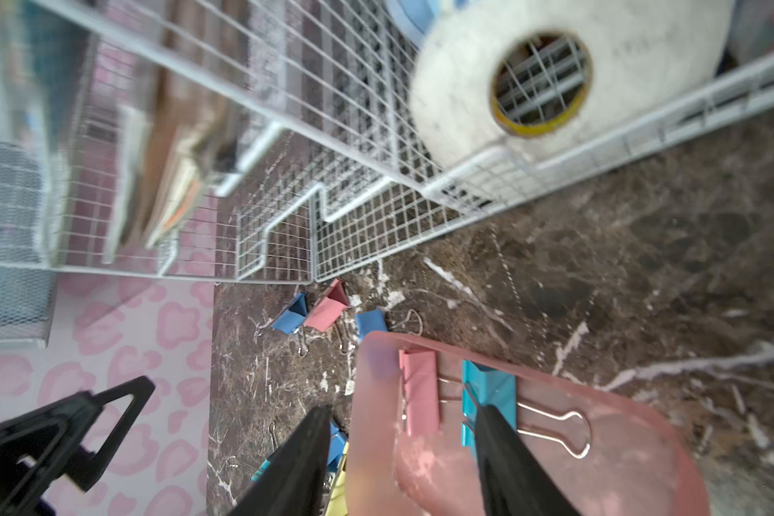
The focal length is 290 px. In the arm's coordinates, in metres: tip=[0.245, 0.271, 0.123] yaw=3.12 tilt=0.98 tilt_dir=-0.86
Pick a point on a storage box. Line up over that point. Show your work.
Storage box: pixel (613, 447)
Where the gripper would land: (531, 379)
Gap right in the picture ≈ 0.037 m
Gap up in the picture ≈ -0.025 m
Picture right, in the arm's axes = (cos(yaw), sin(yaw)) = (cos(3.12), sin(3.12)) = (-1.000, 0.022)
Picture up, in the arm's axes = (-sin(yaw), cos(yaw)) = (-0.022, -1.000)
Move = gap right × picture right + gap up × picture up = 0.037 × (-1.000, 0.022) + (-0.025) × (-0.022, -1.000) = (-0.036, 0.026) m
New position = tip + move = (0.245, 0.271) + (-0.036, 0.026) = (0.209, 0.297) m
Length of the move = √((-0.036)² + 0.026²) = 0.044 m
Lined up to begin with (within 0.02 m)? 0.044 ≥ 0.02, so no
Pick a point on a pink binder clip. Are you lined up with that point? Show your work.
Pink binder clip: pixel (420, 393)
Where the gripper would land: (531, 379)
Gap right in the picture ≈ -0.070 m
Gap up in the picture ≈ -0.015 m
Picture right, in the arm's axes = (cos(yaw), sin(yaw)) = (cos(3.12), sin(3.12)) = (-1.000, 0.022)
Picture up, in the arm's axes = (-sin(yaw), cos(yaw)) = (-0.022, -1.000)
Move = gap right × picture right + gap up × picture up = -0.070 × (-1.000, 0.022) + (-0.015) × (-0.022, -1.000) = (0.070, 0.013) m
New position = tip + move = (0.245, 0.271) + (0.070, 0.013) = (0.315, 0.284) m
Length of the move = √(0.070² + 0.013²) = 0.071 m
Lined up (within 0.02 m)? 0.071 ≥ 0.02, so no
